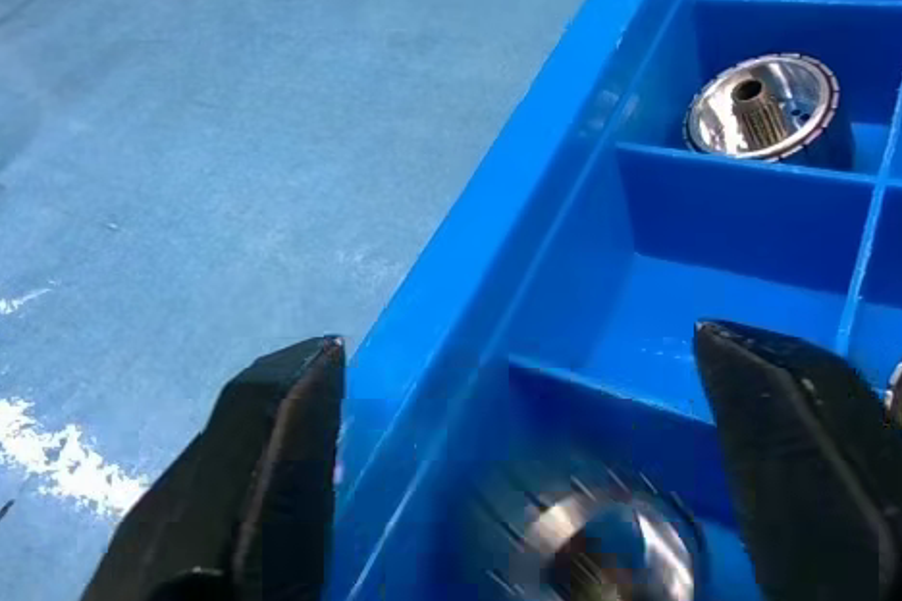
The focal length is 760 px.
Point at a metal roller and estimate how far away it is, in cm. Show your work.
Pixel: (769, 108)
Edge pixels: (695, 99), (842, 114)
Apparent span = sqrt((842 - 695)^2 + (114 - 99)^2) = 148 px
Physical span: about 3.3 cm
Distance from the camera = focal length * physical span / apparent span = 760 * 3.3 / 148 = 16.9 cm
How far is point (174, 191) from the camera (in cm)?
28.2
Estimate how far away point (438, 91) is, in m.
0.284
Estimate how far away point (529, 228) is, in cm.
13.9
